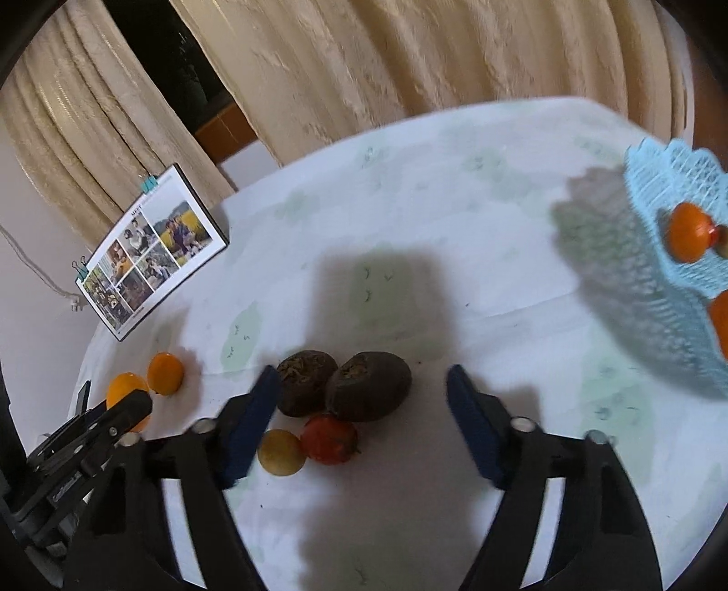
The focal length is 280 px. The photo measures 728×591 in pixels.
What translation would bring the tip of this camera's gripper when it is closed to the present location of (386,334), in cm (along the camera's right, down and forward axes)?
(1.4, -1.5, 3.3)

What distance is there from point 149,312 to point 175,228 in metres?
0.15

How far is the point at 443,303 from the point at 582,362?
0.09 meters

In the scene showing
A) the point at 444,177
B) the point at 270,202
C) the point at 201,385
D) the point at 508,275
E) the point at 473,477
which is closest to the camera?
the point at 473,477

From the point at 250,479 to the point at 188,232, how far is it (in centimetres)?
32.1

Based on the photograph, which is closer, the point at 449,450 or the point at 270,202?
the point at 449,450

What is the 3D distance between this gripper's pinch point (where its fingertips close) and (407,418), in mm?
32

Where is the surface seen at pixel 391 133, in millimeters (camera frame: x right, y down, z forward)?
(41, -214, 318)

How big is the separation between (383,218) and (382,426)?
0.17 meters

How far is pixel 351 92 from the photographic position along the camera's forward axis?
402mm

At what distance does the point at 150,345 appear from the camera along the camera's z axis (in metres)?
0.29

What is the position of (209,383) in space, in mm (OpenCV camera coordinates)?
(-125, 70, 200)

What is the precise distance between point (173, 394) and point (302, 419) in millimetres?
159

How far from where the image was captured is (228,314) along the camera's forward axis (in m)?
0.24

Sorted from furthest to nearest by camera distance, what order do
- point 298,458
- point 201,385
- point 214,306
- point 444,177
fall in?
point 214,306 > point 444,177 > point 201,385 > point 298,458

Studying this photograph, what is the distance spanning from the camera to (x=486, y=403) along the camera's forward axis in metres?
0.08

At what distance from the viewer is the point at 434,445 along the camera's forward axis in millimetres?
113

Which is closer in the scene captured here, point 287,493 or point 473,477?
point 473,477

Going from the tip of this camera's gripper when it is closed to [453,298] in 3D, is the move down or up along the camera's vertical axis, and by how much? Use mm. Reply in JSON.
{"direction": "up", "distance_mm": 37}

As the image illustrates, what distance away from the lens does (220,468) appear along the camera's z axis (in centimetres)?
6.0

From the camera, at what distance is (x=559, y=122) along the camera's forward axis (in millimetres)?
226

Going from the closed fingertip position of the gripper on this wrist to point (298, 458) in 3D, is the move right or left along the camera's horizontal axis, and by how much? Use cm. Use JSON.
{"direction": "left", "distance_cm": 3.2}

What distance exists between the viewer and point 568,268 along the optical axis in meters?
0.13

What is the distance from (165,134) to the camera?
442 millimetres

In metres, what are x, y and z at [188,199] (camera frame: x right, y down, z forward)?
(-0.227, -0.130, 0.303)

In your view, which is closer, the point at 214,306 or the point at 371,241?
the point at 371,241

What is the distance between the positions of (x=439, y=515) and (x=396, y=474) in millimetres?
29
